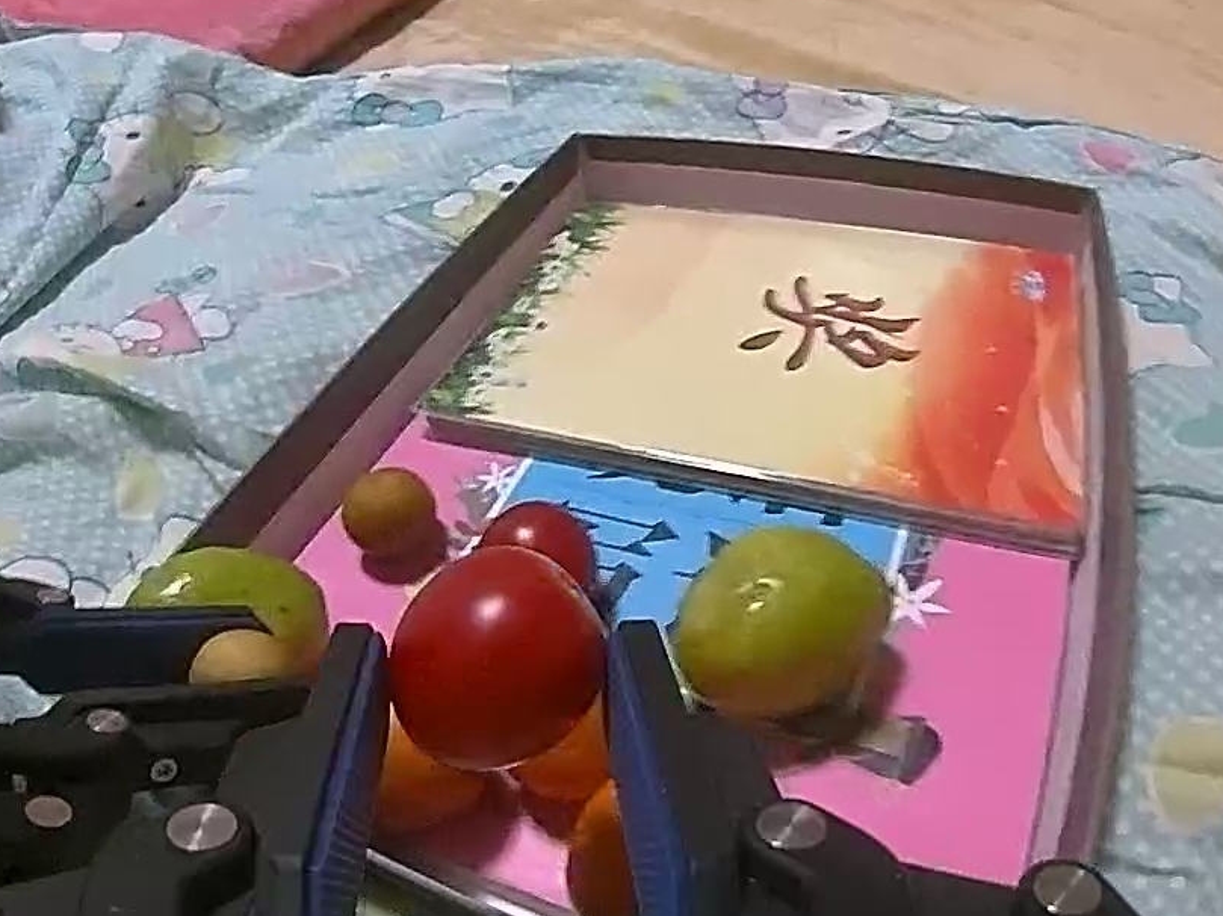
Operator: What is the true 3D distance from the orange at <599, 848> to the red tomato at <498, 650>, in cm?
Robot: 6.4 centimetres
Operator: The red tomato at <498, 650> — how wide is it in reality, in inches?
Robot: 1.1 inches
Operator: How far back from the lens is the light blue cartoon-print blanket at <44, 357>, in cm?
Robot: 34.6 centimetres
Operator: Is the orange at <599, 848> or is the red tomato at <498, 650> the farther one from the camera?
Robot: the orange
